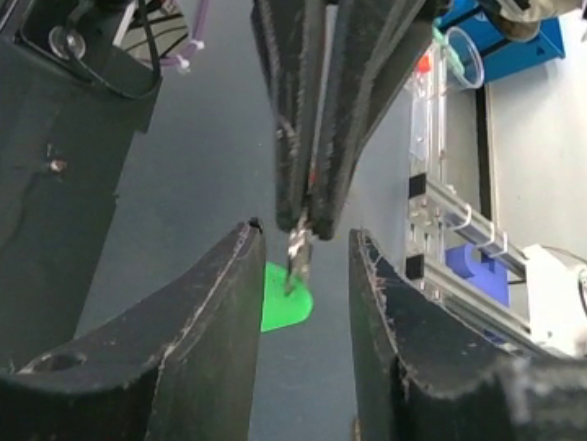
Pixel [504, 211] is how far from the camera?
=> Estimated at 259.2 cm.
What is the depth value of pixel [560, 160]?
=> Roughly 247.5 cm.
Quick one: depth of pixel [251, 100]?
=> It's about 66.8 cm away.
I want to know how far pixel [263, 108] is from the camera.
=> The camera is 67.8 cm from pixel [263, 108].
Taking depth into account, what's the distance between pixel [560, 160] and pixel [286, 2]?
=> Close to 257.2 cm.
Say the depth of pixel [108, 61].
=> Its depth is about 54.3 cm.
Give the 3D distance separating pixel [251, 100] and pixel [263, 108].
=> Best guess: 1.7 cm.
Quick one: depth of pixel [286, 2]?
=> Maybe 13.8 cm.
